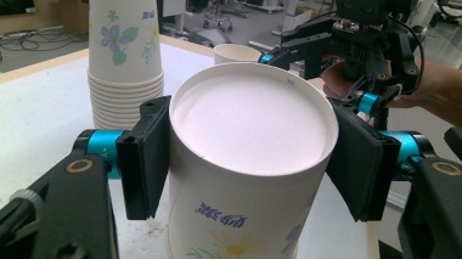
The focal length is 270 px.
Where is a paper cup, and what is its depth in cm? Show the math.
Position in the image: (123, 23)
Opposite edges: (89, 31), (158, 31)
Size in pixels = 158 - 89 = 69 px
Physical size ~ 5.8 cm
Depth = focal length * physical size / size in pixels = 270 * 5.8 / 69 = 22.7 cm
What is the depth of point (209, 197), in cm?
7.2
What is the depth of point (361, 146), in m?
0.077
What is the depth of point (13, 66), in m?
1.744
